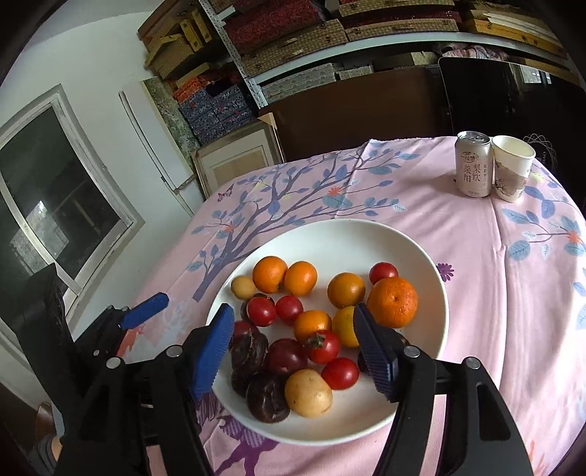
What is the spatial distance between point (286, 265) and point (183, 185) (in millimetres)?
1390

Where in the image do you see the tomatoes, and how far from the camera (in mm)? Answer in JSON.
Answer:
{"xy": [322, 346], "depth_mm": 160}

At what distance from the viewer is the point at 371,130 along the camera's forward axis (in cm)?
92.2

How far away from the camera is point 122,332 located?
0.151m

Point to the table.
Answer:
(494, 256)

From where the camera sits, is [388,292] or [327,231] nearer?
[388,292]

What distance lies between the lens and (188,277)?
0.396 m

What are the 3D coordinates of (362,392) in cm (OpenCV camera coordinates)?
(5.8, 12.3, 15.9)

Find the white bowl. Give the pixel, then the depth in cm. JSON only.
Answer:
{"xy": [421, 256], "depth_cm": 20.1}

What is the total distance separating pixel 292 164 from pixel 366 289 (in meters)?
0.435

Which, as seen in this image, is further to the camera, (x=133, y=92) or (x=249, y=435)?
(x=133, y=92)

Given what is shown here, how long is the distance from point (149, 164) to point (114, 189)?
0.913ft

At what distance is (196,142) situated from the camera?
4.564 ft

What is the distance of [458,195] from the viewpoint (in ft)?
0.896

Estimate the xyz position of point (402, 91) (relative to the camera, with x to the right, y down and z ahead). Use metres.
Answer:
(0.473, -0.696, 0.726)

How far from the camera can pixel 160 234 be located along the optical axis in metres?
1.230

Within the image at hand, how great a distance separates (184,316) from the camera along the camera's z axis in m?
0.324

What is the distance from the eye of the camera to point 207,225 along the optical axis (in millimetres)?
521

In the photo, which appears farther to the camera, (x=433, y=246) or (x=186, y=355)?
(x=433, y=246)

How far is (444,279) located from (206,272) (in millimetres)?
369
